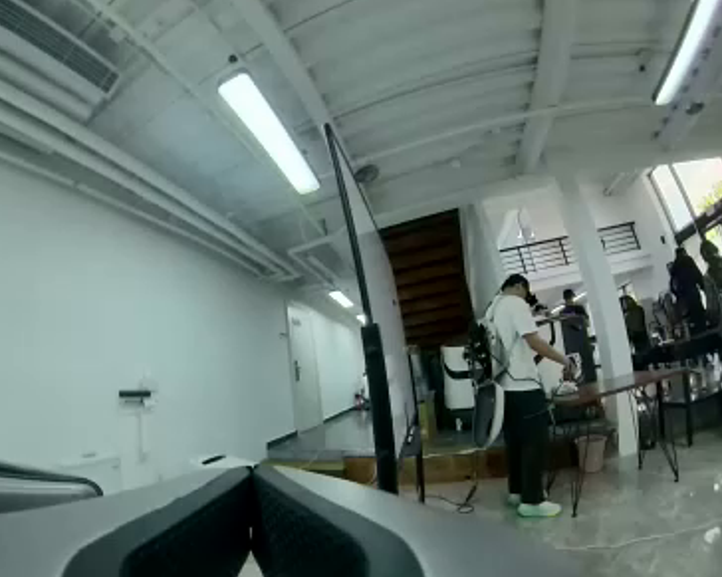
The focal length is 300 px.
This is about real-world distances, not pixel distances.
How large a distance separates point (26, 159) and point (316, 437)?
403.5cm

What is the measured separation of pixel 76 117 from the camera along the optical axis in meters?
1.065

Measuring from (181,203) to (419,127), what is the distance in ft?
6.378

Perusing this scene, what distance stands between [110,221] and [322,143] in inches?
66.98

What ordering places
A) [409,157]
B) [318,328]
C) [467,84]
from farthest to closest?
[318,328] > [409,157] > [467,84]

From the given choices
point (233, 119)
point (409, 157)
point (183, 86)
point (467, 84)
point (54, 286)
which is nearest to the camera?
point (54, 286)

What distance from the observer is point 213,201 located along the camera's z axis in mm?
2486

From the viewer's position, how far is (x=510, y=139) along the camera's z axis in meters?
2.653

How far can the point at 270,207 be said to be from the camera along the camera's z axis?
2.850m

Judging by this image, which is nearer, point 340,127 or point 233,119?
point 233,119

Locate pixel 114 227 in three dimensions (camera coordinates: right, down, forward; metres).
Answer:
(-1.713, -0.506, 1.648)

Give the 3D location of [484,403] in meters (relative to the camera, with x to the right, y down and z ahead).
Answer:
(0.808, 0.691, 1.859)

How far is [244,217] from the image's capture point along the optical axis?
113.63 inches

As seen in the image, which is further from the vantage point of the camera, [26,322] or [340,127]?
[340,127]

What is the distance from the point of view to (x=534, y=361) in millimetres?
1836

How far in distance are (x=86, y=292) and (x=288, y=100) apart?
1802 mm

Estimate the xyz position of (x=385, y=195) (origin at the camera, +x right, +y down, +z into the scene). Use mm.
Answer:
(266, -916, 3038)

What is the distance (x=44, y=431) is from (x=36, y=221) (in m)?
1.244

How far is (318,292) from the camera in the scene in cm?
505.0

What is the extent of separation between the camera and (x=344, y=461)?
8.448 feet

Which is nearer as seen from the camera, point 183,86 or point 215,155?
point 183,86

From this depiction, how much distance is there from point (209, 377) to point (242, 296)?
1.150 meters

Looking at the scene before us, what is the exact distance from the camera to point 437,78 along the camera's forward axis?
1.897 metres
